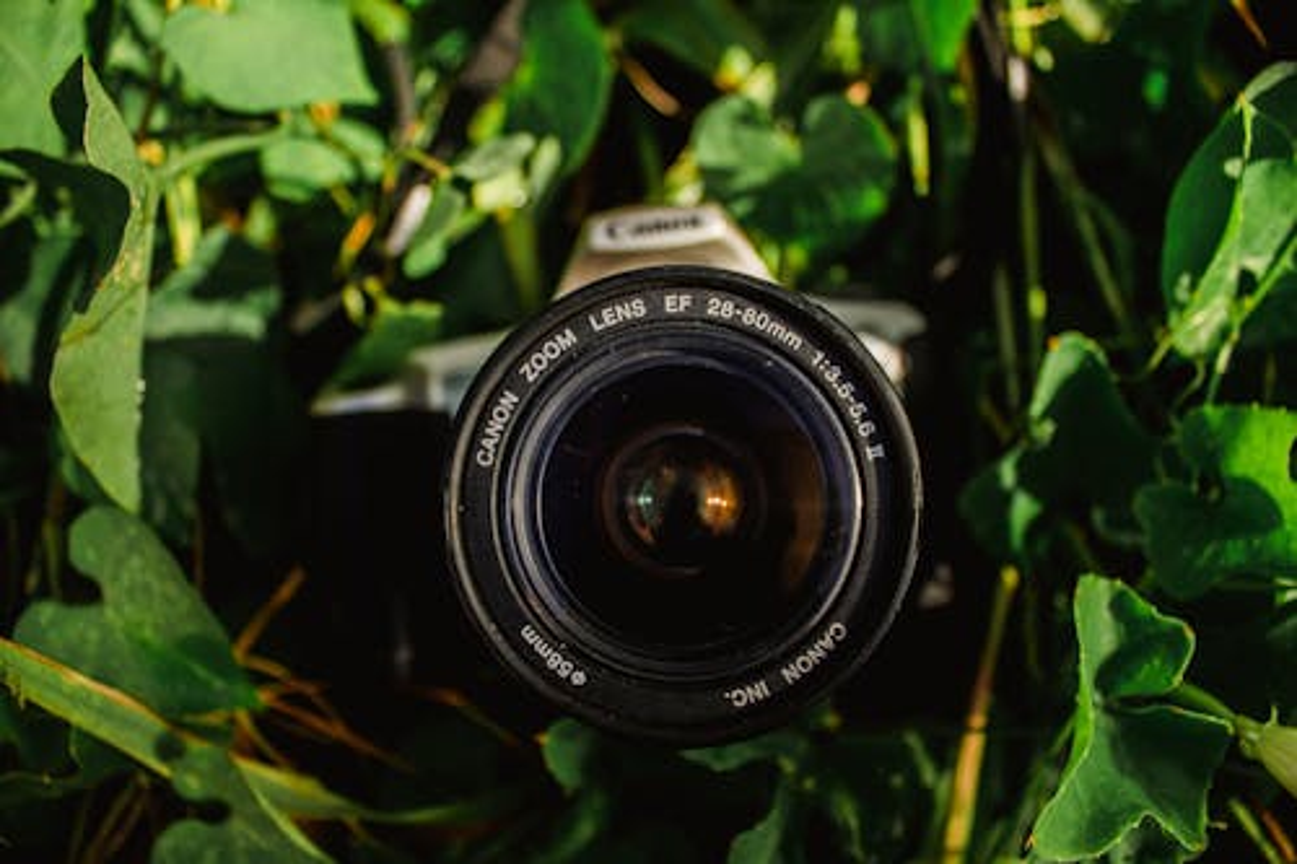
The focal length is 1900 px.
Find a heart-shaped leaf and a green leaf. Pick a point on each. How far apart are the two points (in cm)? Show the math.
Heart-shaped leaf: at (1129, 732), depth ≈ 31.8 cm
Green leaf: at (107, 320), depth ≈ 32.0 cm
Difference across the image ≈ 18.5 cm
Depth difference = 32.0 - 31.8 = 0.2 cm
Total distance = √(difference across the image² + depth difference²) = √(18.5² + 0.2²) = 18.5 cm
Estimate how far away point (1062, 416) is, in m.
0.344
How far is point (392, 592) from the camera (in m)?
0.379
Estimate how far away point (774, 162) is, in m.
0.387
